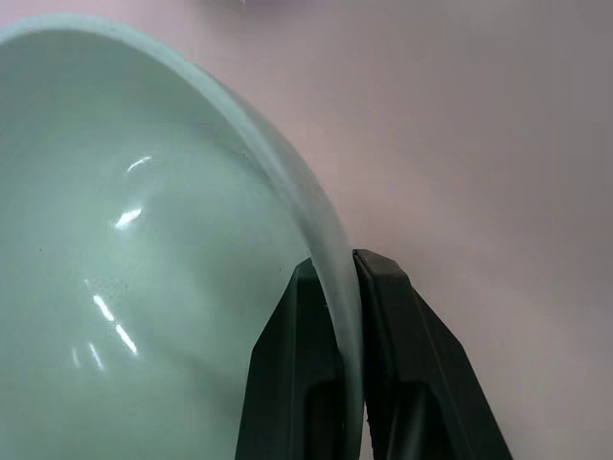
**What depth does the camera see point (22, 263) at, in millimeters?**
131 mm

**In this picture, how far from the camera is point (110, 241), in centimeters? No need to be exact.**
13 cm

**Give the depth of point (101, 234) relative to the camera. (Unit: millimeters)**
131 mm

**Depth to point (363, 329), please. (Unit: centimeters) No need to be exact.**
7 cm

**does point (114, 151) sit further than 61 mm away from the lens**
yes

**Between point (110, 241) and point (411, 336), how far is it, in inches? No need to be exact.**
4 in

